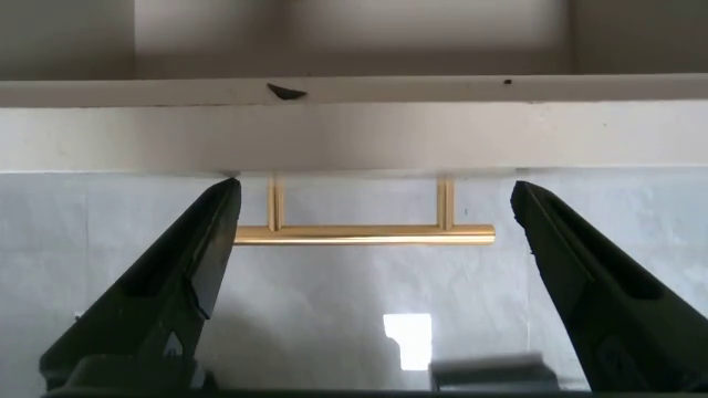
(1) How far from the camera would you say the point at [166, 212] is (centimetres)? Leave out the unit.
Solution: 67.5
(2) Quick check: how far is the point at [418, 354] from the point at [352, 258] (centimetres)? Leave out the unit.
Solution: 22.6
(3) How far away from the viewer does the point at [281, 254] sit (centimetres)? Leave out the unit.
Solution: 66.8
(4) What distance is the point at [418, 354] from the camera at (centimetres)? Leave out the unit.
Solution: 68.3
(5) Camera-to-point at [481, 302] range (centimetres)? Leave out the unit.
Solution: 66.9
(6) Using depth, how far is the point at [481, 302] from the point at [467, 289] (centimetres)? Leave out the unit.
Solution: 3.8
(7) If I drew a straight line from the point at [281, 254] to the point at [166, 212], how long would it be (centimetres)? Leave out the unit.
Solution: 23.3
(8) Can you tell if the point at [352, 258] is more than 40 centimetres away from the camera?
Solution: Yes.
